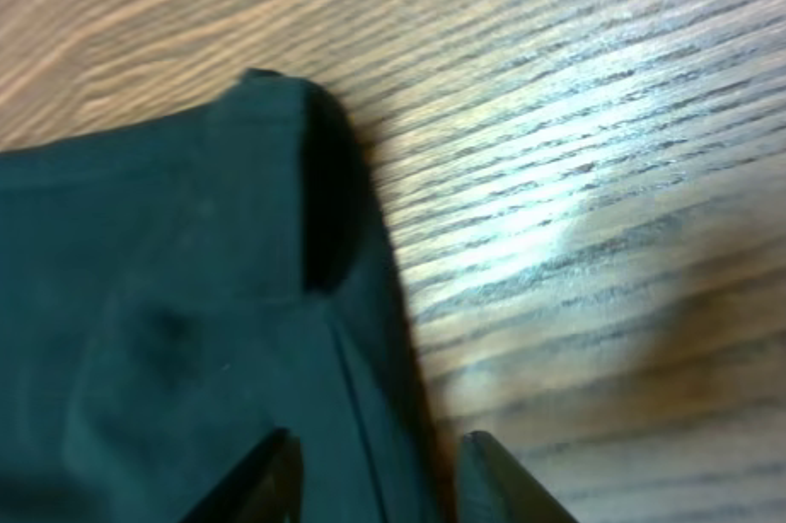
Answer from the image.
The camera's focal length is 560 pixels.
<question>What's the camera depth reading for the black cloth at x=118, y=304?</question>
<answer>17.1 cm</answer>
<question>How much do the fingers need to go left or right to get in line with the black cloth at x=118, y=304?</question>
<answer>left 8.1 cm</answer>
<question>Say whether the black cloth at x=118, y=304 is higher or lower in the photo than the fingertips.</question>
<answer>higher</answer>
